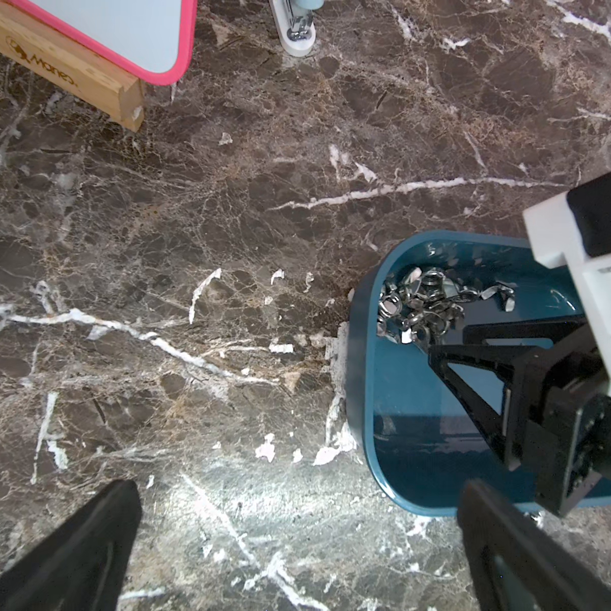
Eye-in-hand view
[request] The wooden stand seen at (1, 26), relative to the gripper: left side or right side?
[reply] Left
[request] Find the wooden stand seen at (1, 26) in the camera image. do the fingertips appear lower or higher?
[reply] Lower
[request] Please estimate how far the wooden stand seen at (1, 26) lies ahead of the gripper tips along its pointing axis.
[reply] 5.9 inches
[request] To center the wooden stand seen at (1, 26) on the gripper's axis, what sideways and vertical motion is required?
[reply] 5.9 inches left / 5.0 inches up
